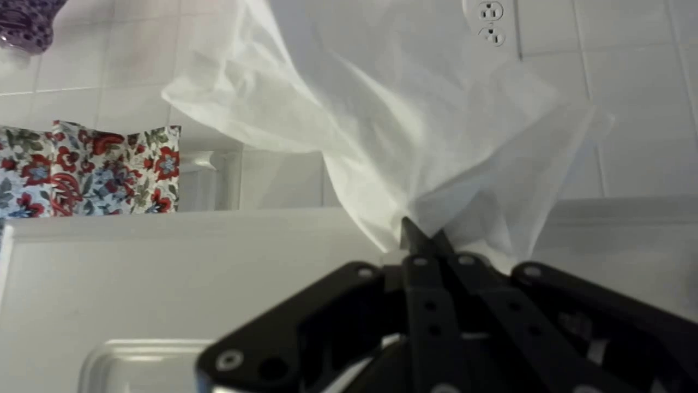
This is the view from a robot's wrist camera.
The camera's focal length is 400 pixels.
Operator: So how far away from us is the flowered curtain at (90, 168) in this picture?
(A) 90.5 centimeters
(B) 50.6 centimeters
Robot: B
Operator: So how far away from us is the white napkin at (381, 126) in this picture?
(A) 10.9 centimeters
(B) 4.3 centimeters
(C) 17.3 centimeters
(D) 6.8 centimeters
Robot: C
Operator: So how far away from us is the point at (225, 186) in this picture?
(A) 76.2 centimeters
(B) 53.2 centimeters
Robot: B
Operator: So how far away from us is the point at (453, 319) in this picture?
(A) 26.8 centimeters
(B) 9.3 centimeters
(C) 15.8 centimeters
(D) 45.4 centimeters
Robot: B
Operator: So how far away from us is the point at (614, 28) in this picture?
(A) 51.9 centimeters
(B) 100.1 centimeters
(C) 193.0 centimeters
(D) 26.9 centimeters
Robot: A
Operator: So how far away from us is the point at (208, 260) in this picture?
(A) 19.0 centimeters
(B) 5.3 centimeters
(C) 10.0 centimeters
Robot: A
